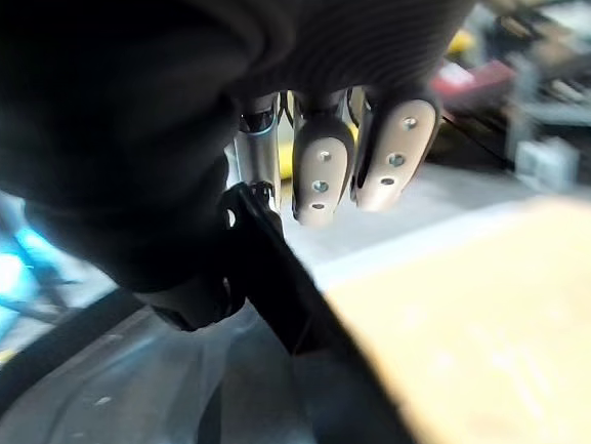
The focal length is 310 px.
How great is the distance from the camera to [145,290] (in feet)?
0.270

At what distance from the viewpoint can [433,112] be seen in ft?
0.260

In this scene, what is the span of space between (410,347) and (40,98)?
204 mm

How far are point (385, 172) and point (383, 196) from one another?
12 millimetres

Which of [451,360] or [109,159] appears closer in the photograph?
[109,159]

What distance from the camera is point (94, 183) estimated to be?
56 mm

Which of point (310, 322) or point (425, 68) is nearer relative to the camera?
point (425, 68)

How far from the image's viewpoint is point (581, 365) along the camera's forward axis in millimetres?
152

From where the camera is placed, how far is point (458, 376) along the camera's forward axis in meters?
0.162

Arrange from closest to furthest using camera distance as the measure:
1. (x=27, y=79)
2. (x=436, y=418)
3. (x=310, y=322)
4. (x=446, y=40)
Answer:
(x=27, y=79), (x=446, y=40), (x=310, y=322), (x=436, y=418)

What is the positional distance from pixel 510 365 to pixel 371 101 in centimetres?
16.3

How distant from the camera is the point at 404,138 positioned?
8.7 cm

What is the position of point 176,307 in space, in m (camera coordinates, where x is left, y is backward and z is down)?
(0.036, -0.090, 0.026)

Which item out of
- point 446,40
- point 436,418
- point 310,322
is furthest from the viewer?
point 436,418

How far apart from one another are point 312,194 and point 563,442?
14.7 centimetres

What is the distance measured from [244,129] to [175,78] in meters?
0.043

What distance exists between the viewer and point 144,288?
0.268 ft

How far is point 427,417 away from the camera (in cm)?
14.5

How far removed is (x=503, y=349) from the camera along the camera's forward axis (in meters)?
0.171

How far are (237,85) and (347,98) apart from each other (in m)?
0.043

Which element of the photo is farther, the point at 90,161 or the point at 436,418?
the point at 436,418

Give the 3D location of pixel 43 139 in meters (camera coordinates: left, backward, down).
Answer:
(0.040, -0.048, -0.013)

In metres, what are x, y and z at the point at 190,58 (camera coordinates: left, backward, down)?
(0.016, -0.048, -0.025)
